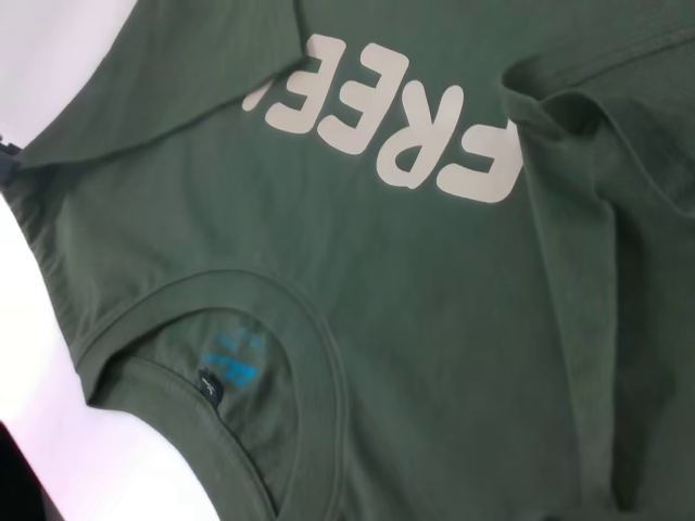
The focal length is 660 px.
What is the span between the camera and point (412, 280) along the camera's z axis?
284mm

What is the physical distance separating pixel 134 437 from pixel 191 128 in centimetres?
18.1

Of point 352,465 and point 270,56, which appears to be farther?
point 270,56

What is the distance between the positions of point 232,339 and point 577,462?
171mm

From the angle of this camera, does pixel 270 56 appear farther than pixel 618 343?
Yes

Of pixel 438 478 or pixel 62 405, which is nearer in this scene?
pixel 438 478

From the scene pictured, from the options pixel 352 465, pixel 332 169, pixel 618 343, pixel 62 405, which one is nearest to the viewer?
pixel 618 343

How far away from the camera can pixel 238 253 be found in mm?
342

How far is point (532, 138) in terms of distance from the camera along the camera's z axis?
0.27m

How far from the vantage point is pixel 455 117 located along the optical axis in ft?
0.98

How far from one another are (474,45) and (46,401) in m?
0.31

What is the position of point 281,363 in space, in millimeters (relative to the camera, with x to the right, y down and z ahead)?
(-33, 46, 305)

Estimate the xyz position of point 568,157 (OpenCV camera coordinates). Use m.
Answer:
(0.084, -0.041, 0.259)

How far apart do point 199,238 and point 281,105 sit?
0.09 m

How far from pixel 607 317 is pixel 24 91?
0.49 m

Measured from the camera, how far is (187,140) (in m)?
0.40

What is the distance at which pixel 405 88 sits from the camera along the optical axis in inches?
12.58

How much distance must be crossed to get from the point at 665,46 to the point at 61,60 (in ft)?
1.45

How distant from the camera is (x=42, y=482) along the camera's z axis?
0.37 m

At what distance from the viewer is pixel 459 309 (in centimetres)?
26.7

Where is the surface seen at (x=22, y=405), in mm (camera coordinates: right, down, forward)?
(-202, 87, 406)

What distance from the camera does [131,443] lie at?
34.3cm

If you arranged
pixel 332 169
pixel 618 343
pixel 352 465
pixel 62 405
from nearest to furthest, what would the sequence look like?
pixel 618 343 < pixel 352 465 < pixel 332 169 < pixel 62 405
